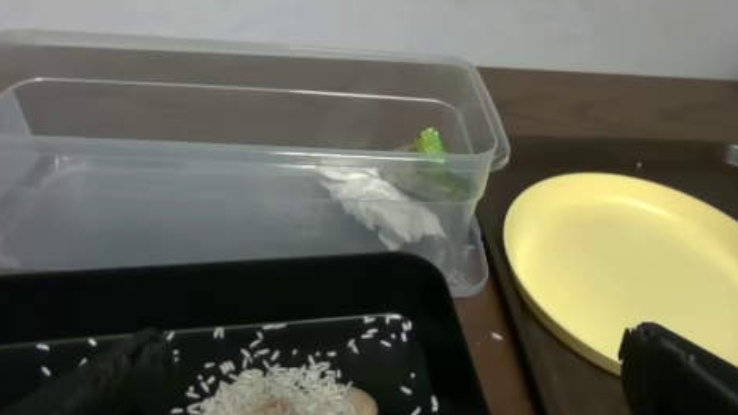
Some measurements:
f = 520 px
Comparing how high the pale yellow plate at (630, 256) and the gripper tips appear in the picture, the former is higher.
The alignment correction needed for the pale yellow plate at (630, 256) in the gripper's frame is 16.1 cm right and 13.5 cm down.
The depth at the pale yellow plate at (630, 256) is 35.1 cm.
